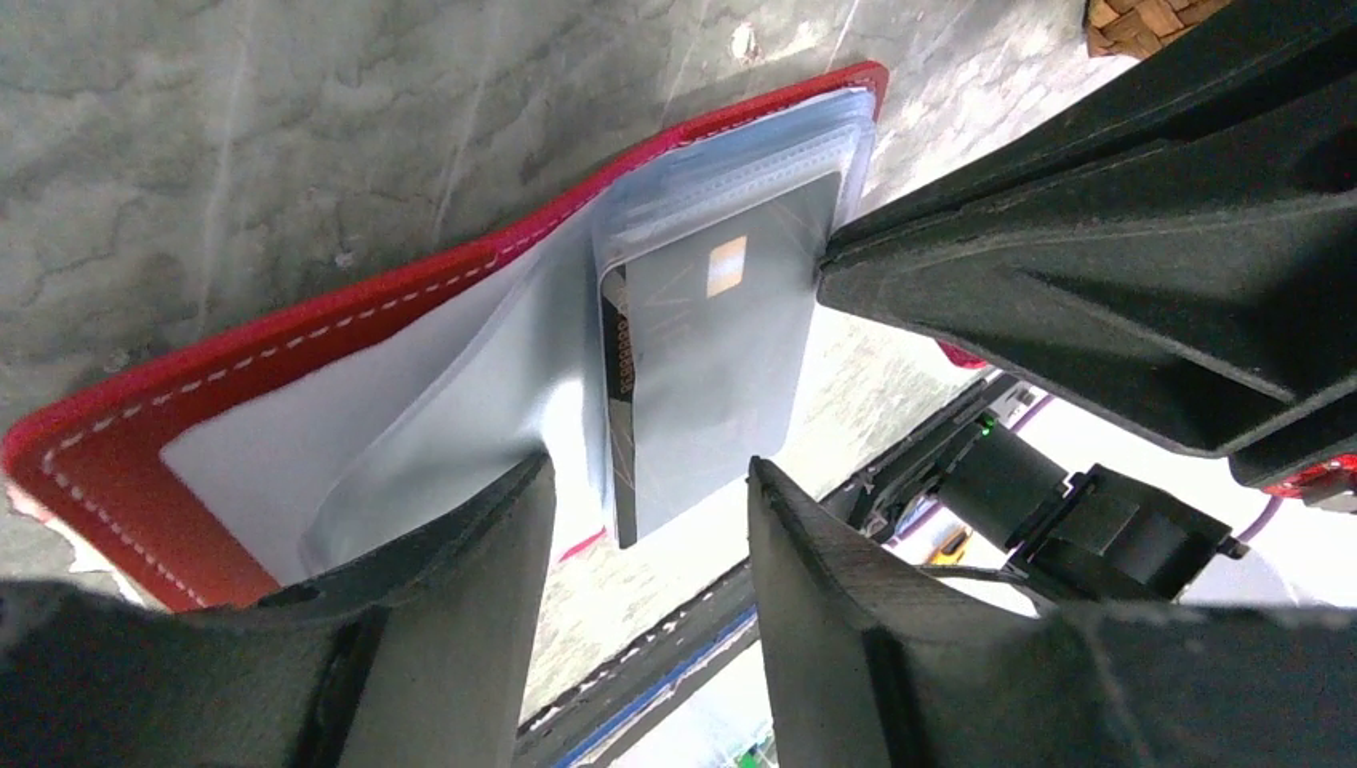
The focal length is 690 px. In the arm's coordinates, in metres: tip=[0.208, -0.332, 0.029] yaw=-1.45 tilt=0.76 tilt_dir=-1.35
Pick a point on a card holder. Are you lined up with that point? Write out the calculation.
Card holder: at (285, 444)
Spot straight below the gripper: (638, 460)
Error right in the picture ≈ -0.056 m
Error up in the picture ≈ 0.041 m
Picture right, in the arm's axes = (cos(yaw), sin(yaw)) = (cos(-1.45), sin(-1.45)) = (0.121, -0.993)
Picture up, in the arm's axes = (-sin(yaw), cos(yaw)) = (0.993, 0.121)
Move = error right × picture right + error up × picture up = -0.056 × (0.121, -0.993) + 0.041 × (0.993, 0.121) = (0.034, 0.061) m
Target = tip + move = (0.208, -0.332) + (0.034, 0.061) = (0.242, -0.271) m
Distance to move = √(0.034² + 0.061²) = 0.070 m
Lined up (within 0.02 m)? 0.070 ≥ 0.02, so no
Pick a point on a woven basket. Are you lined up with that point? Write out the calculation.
Woven basket: at (1143, 32)
Spot straight below the gripper: (638, 460)
Error right in the picture ≈ 0.180 m
Error up in the picture ≈ 0.050 m
Picture right, in the arm's axes = (cos(yaw), sin(yaw)) = (cos(-1.45), sin(-1.45)) = (0.121, -0.993)
Picture up, in the arm's axes = (-sin(yaw), cos(yaw)) = (0.993, 0.121)
Move = error right × picture right + error up × picture up = 0.180 × (0.121, -0.993) + 0.050 × (0.993, 0.121) = (0.071, -0.173) m
Target = tip + move = (0.208, -0.332) + (0.071, -0.173) = (0.279, -0.505) m
Distance to move = √(0.071² + (-0.173)²) = 0.187 m
Lined up (within 0.02 m)? 0.187 ≥ 0.02, so no
